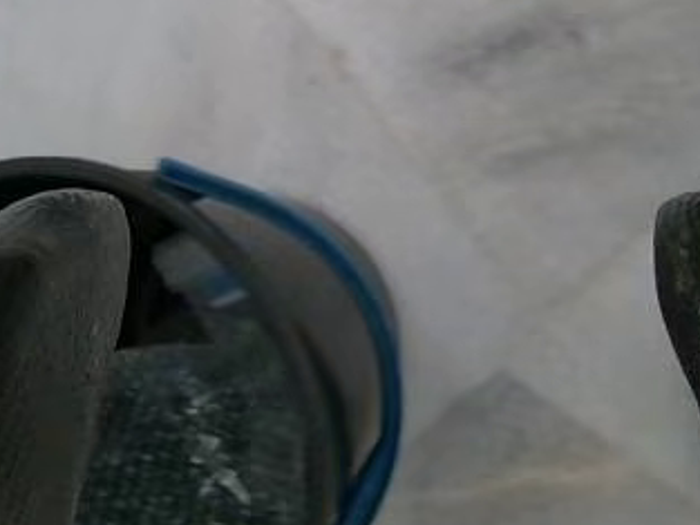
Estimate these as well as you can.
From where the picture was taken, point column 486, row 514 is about 68.0 centimeters away.
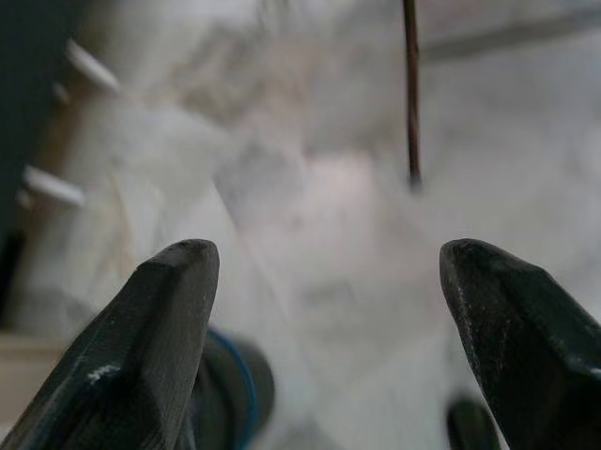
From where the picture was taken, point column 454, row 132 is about 80.1 centimeters away.
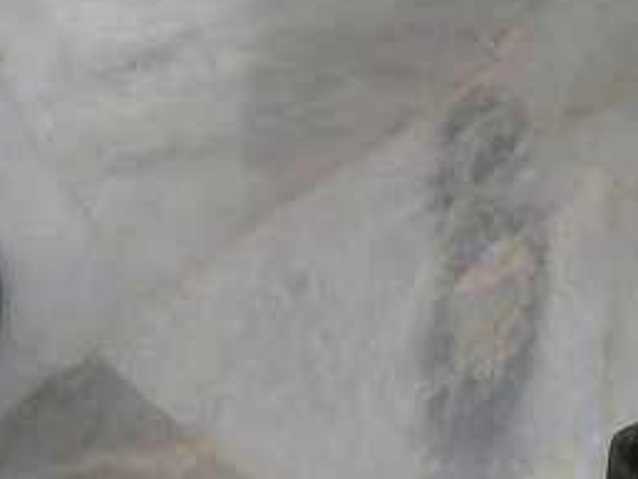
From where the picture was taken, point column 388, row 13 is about 77.5 centimeters away.
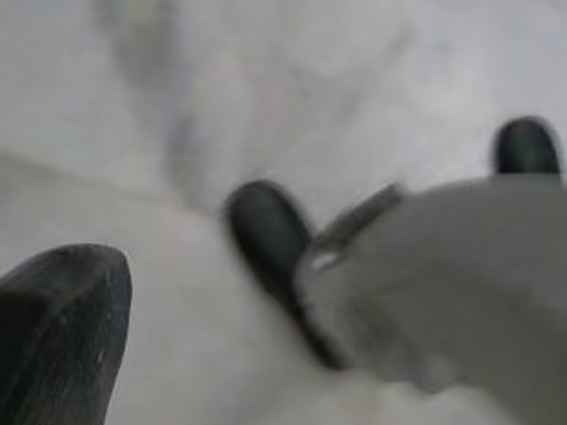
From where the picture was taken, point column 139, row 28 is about 67.9 centimeters away.
